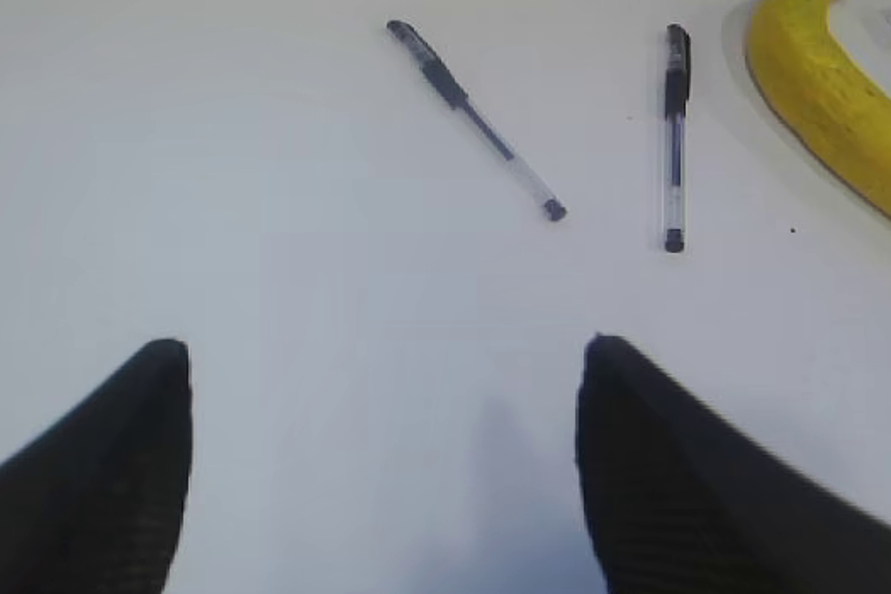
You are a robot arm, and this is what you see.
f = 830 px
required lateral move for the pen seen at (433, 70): Right
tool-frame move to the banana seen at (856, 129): Right 229 millimeters, then down 51 millimeters, then forward 285 millimeters
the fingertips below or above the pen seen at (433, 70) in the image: Below
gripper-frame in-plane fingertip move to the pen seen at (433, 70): Right 31 millimeters, then down 35 millimeters
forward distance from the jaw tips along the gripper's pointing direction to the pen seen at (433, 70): 343 millimeters
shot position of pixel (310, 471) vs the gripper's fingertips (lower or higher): Lower
